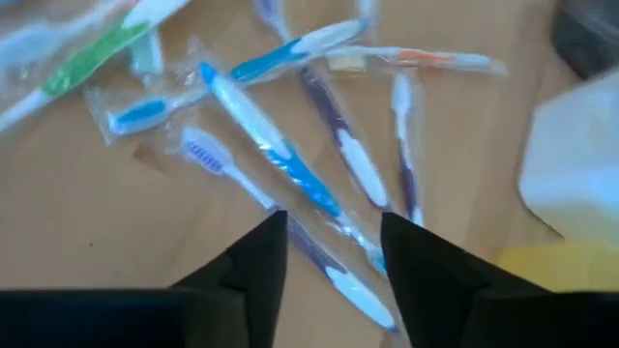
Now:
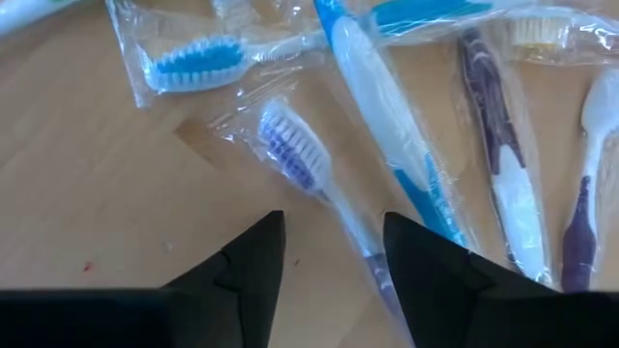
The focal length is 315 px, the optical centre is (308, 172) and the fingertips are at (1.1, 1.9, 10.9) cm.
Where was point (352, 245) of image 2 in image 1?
[254, 202]
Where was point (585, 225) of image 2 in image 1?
[405, 167]
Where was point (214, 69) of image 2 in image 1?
[149, 115]
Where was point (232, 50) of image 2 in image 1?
[158, 104]
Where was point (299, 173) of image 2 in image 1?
[211, 164]
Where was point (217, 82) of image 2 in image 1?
[152, 123]
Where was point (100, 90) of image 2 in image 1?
[84, 139]
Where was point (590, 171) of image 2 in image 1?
[401, 135]
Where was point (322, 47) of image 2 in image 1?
[209, 93]
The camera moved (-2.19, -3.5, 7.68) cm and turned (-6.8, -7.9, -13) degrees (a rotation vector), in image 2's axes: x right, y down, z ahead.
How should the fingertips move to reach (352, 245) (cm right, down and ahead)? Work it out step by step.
Same point in image 1: (254, 202)
Lens distortion: small
Without the rotation = (254, 202) rotated by (6.8, 7.9, 13) degrees = (297, 157)
Shift in y = 157 - 245 = -88 px
Pixels from centre = 157 - 172 = -15 px
Depth = (focal length * move down - pixels from centre * move ahead) / shift = (315 * (-3.5) - (-15) * 7.68) / (-88) = (-1102.5 - (-115.2)) / (-88) = -987.3 / (-88) = 11.2 cm
Right of the camera = (x - centre x) * depth / focal length = (352 - 308) * 11.2 / 315 = 1.6 cm
Down from the camera = (y - centre y) * depth / focal length = (245 - 172) * 11.2 / 315 = 2.6 cm
From the fingertips = (right, down, depth) - fingertips = (1.6, 2.6, 11.2) - (1.1, 1.9, 10.9) = (0.5, 0.7, 0.3) cm
Between the fingers? yes
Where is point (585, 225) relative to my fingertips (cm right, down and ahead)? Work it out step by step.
Same point in image 1: (405, 167)
Lens distortion: small
Without the rotation = (405, 167) rotated by (6.8, 7.9, 13) degrees = (458, 157)
Shift in x = 458 - 585 = -127 px
Pixels from centre = 458 - 308 = 150 px
Depth = (focal length * move right - pixels from centre * move ahead) / shift = (315 * (-2.19) - 150 * 7.68) / (-127) = (-689.85 - 1152) / (-127) = -1841.85 / (-127) = 14.5 cm
Right of the camera ~ 12.9 cm
Down from the camera ~ 2.5 cm
From the fingertips = (right, down, depth) - fingertips = (12.9, 2.5, 14.5) - (1.1, 1.9, 10.9) = (11.8, 0.6, 3.6) cm
Between the fingers? no
